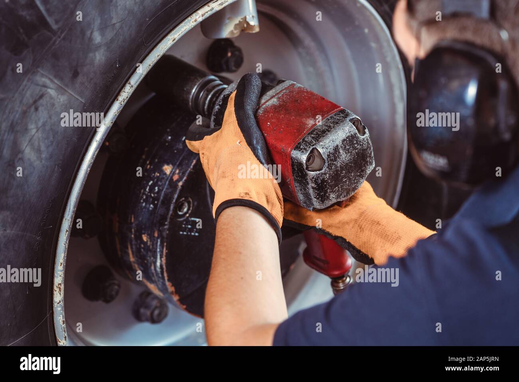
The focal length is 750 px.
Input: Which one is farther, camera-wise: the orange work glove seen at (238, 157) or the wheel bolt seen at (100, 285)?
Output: The wheel bolt.
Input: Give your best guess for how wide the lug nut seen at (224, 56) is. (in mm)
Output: 46 mm.
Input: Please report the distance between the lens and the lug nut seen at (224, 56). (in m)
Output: 1.045 m.
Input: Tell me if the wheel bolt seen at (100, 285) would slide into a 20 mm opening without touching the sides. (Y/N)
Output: N.
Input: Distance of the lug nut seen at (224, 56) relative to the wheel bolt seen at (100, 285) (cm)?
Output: 35.5 cm.
